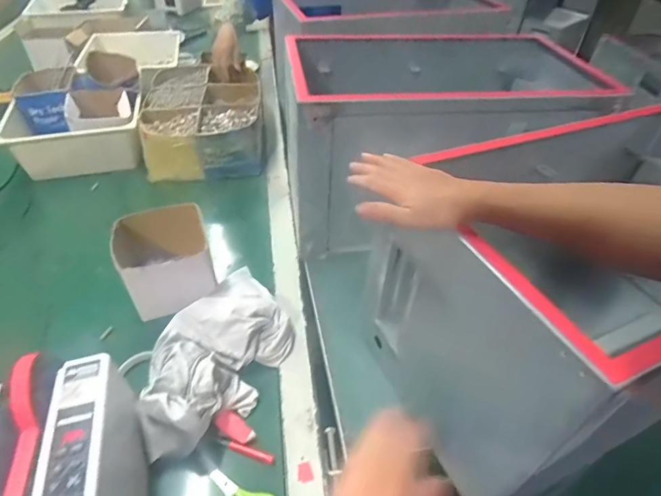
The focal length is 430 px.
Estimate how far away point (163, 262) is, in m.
0.654
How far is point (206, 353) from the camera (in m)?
0.579
